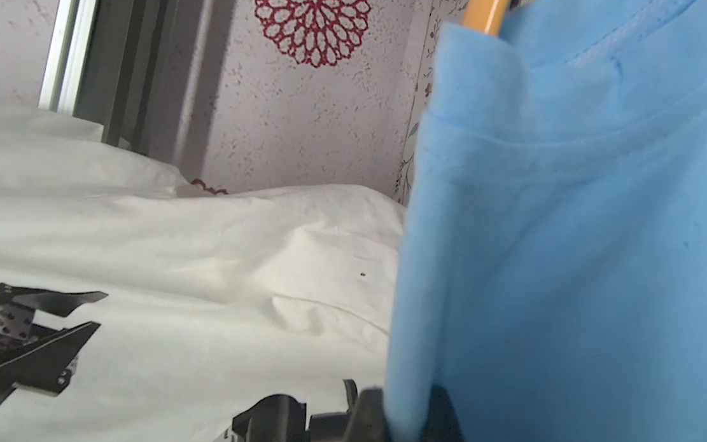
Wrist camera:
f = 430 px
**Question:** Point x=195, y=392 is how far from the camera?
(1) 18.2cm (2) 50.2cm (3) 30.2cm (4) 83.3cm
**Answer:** 3

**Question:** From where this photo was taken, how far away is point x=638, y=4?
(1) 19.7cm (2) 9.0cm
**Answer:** 2

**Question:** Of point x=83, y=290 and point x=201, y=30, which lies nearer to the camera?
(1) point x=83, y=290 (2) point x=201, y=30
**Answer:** 1

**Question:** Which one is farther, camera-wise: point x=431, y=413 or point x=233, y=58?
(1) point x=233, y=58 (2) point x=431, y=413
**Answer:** 1

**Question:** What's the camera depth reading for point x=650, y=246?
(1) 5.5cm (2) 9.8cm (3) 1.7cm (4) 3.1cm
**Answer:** 2

